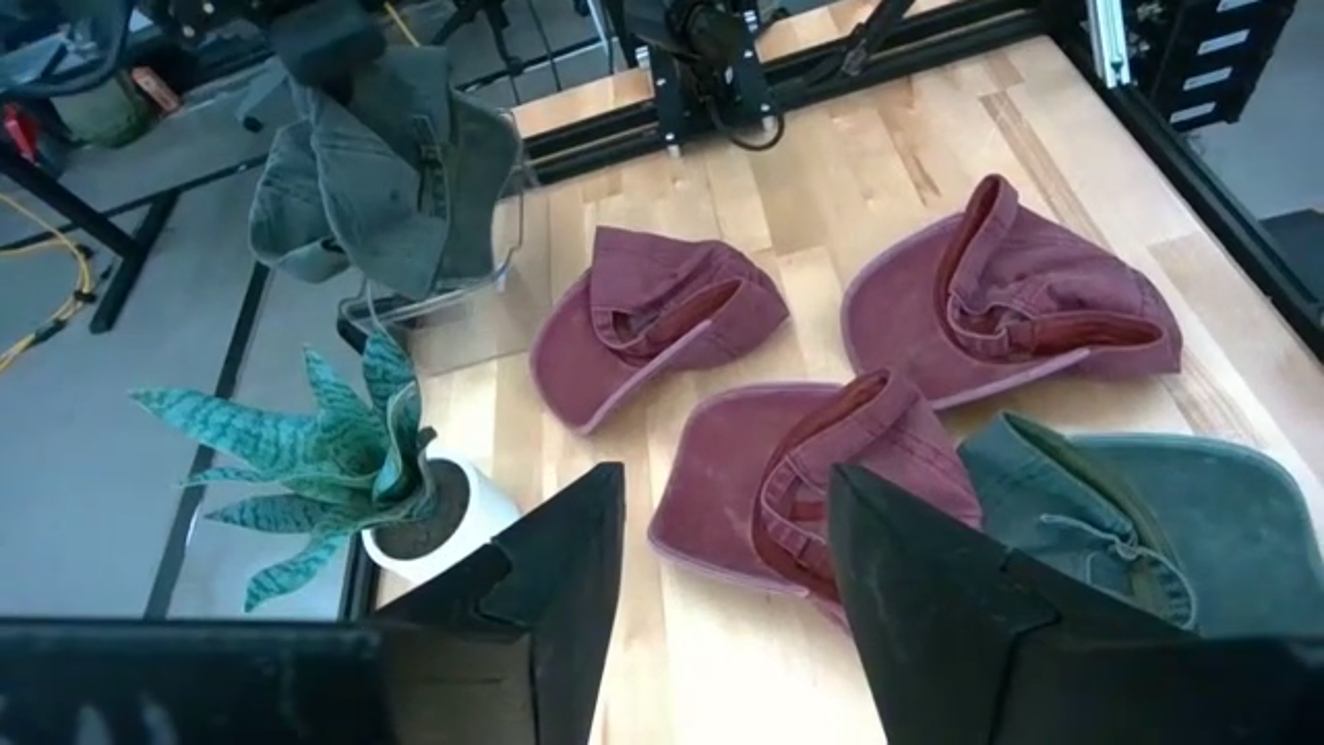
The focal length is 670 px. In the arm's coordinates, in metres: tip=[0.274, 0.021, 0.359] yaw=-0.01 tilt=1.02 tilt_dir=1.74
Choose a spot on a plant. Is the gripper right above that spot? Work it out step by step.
Plant: at (342, 443)
Going straight down, the gripper lands: below the picture
Offset right in the picture ≈ -0.284 m
Offset up in the picture ≈ 0.172 m
Picture right, in the arm's axes = (cos(yaw), sin(yaw)) = (cos(-0.01), sin(-0.01)) = (1.000, -0.010)
Picture up, in the arm's axes = (-sin(yaw), cos(yaw)) = (0.010, 1.000)
Move = offset right × picture right + offset up × picture up = -0.284 × (1.000, -0.010) + 0.172 × (0.010, 1.000) = (-0.282, 0.175) m
Goal = tip + move = (0.274, 0.021) + (-0.282, 0.175) = (-0.008, 0.196) m
Distance to move = √((-0.282)² + 0.175²) = 0.332 m
Lined up (within 0.02 m)? 0.332 ≥ 0.02, so no
